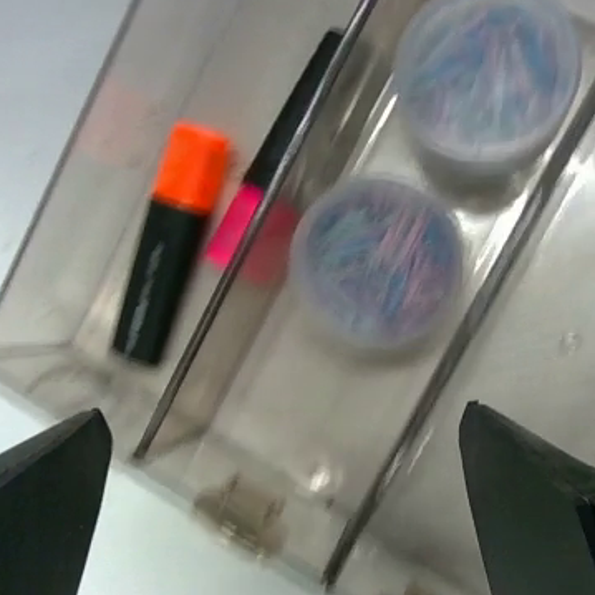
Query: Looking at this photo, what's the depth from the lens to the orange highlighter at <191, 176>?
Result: 27.3 cm
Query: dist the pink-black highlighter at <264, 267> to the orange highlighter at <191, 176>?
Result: 4.9 cm
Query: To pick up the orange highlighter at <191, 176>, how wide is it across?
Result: 2.5 cm
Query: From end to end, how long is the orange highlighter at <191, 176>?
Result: 10.3 cm
